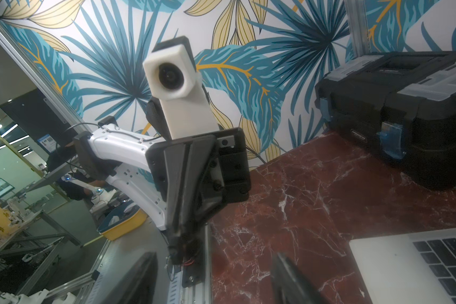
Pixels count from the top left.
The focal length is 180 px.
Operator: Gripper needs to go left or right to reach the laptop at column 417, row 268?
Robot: right
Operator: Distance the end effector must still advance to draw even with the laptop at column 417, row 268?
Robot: about 12.9 cm
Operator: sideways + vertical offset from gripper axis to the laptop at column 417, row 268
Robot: right 33.5 cm and down 19.5 cm
